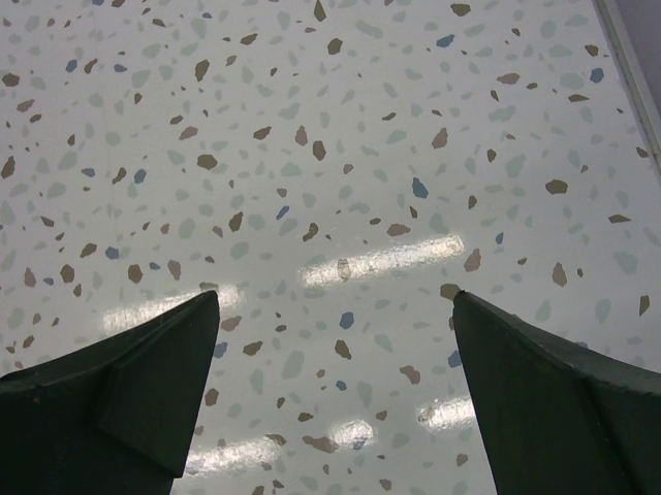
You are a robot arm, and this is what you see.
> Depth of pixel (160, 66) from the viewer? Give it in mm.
426 mm
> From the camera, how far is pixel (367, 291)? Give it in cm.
36.8 cm
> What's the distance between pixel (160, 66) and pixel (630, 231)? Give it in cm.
48.6 cm
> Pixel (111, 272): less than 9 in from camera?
no
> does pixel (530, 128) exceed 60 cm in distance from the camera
no
